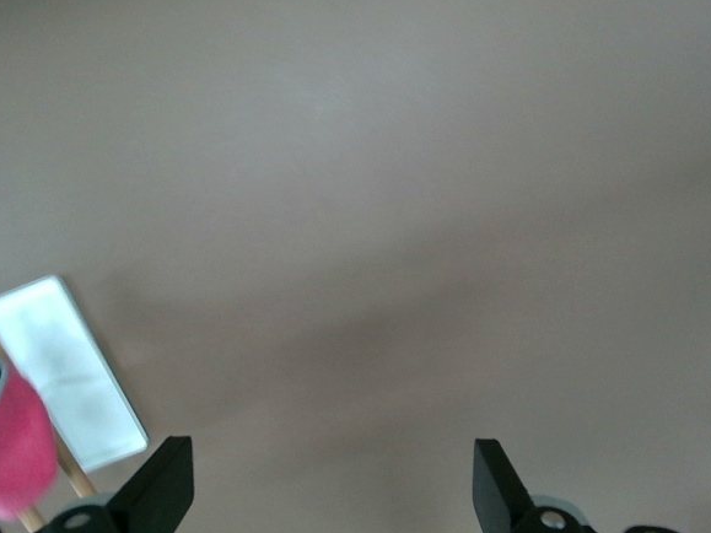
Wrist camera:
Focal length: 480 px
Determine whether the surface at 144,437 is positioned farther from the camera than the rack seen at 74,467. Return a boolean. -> True
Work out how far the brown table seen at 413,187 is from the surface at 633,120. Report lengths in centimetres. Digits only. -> 25.2
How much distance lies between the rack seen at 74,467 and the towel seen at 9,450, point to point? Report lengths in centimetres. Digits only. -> 9.9
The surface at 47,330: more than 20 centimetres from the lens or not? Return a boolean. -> True
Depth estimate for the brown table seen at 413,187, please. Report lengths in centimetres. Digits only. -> 53.2
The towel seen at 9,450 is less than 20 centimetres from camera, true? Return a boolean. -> False
